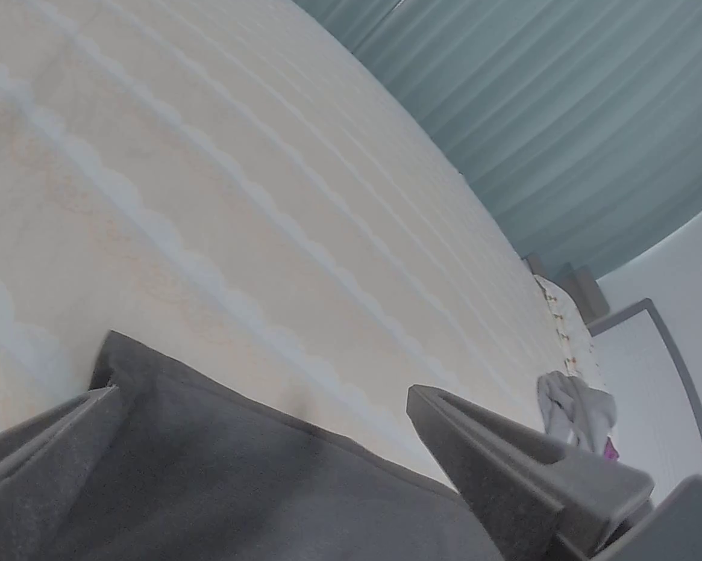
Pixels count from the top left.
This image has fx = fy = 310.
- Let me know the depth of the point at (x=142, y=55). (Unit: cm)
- Roughly 16.3 cm.
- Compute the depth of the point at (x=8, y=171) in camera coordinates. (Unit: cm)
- Its depth is about 7.4 cm.
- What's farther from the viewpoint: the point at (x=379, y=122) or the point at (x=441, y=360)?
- the point at (x=379, y=122)
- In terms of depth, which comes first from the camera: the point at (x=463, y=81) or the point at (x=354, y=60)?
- That's the point at (x=354, y=60).
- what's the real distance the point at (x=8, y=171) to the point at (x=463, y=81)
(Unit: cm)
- That's roughly 147.1 cm.
